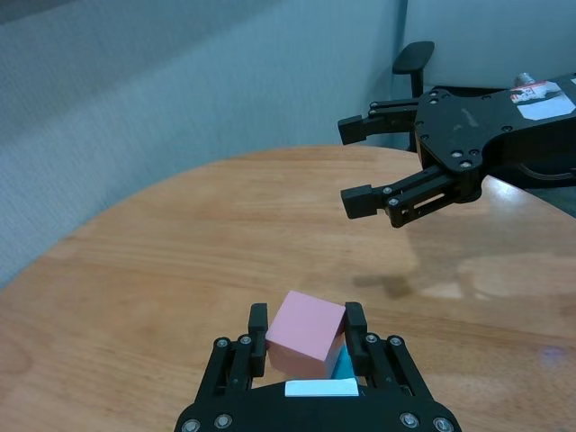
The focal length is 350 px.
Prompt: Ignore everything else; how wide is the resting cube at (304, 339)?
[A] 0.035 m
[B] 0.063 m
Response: [A]

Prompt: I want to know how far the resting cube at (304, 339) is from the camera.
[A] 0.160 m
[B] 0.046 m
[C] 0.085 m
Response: [A]

